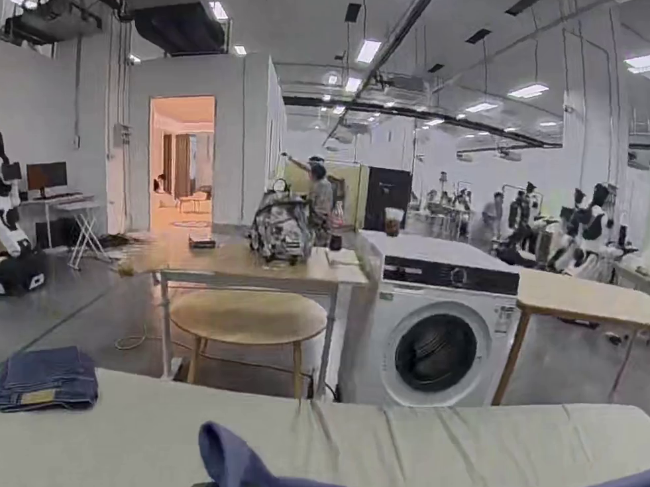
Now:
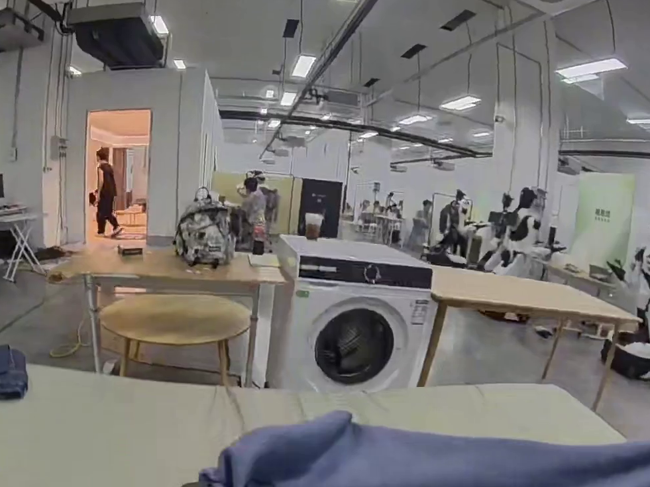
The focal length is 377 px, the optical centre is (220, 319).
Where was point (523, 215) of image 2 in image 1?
[596, 213]
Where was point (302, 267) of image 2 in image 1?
[386, 268]
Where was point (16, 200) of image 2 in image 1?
[80, 187]
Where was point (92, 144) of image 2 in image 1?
[155, 131]
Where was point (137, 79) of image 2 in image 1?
[199, 65]
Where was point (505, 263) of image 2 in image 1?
[577, 263]
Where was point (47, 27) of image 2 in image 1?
[105, 15]
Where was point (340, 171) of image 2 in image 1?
[406, 159]
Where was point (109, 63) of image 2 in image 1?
[170, 49]
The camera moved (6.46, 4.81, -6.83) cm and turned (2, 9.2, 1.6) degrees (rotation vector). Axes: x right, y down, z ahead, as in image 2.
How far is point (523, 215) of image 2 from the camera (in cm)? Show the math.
In image 1: (596, 213)
Lens distortion: too large to triangulate
Estimated depth ≈ 325.3 cm
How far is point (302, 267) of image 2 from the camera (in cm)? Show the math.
In image 1: (386, 268)
Lens distortion: too large to triangulate
Estimated depth ≈ 138.6 cm
